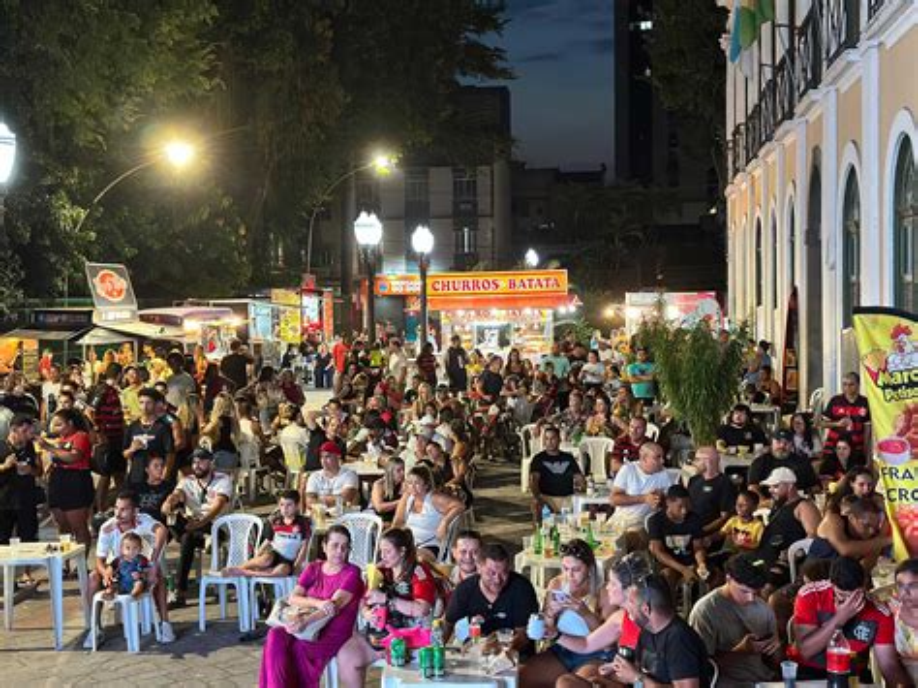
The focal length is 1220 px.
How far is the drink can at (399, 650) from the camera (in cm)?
662.9
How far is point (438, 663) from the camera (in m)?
6.461
